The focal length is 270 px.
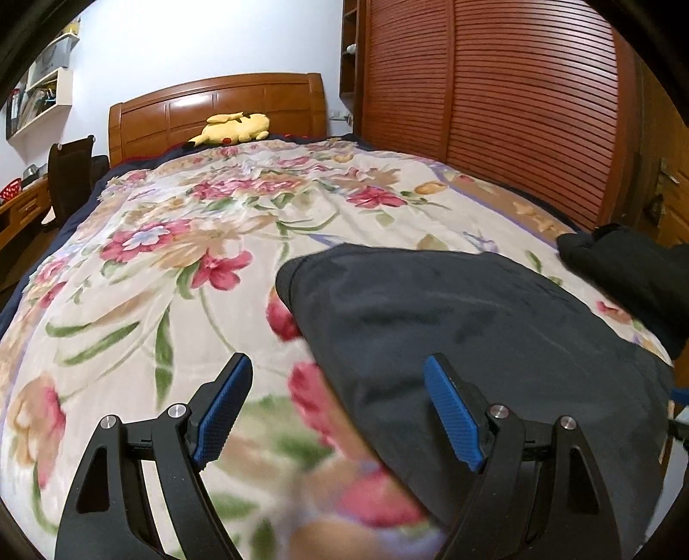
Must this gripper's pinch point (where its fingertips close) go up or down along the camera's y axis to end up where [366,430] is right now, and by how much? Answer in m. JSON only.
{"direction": "down", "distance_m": 0.050}

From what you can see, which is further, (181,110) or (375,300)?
(181,110)

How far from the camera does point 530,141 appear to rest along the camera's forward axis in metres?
0.54

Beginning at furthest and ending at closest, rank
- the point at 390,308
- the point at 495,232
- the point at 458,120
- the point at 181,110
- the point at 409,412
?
the point at 181,110 > the point at 458,120 > the point at 495,232 > the point at 390,308 > the point at 409,412

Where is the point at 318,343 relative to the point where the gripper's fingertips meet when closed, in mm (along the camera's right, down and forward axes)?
(-12, 4, 59)

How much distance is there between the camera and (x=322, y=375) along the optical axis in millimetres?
216

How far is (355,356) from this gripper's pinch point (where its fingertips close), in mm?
31

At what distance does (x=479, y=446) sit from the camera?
0.06 m

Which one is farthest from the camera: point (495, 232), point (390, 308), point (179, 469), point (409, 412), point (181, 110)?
point (181, 110)

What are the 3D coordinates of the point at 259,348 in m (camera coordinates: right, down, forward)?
(-0.072, 0.055, 0.236)

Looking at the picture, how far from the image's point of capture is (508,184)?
0.68 metres

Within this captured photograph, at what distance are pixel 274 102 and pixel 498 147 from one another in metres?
1.28

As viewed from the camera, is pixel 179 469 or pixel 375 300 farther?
pixel 375 300

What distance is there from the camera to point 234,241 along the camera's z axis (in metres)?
0.40

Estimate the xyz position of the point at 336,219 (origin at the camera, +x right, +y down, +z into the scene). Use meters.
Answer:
(0.001, -0.125, 0.463)

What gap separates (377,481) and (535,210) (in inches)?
25.19

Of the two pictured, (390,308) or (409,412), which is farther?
(390,308)

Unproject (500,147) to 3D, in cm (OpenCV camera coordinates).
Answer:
(53.4, -46.1, 65.3)

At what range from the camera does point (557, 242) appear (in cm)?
35.4

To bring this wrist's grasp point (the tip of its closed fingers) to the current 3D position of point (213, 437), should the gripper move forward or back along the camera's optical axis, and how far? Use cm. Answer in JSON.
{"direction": "back", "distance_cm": 6.3}

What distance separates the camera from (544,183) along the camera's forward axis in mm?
558

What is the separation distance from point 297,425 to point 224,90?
169.0 cm

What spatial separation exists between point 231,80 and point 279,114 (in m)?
0.39

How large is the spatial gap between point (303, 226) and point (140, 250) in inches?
11.91

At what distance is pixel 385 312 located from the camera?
16.4 centimetres

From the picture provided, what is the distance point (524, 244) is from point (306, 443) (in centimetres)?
49.2

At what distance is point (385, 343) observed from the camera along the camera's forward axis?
15.6cm
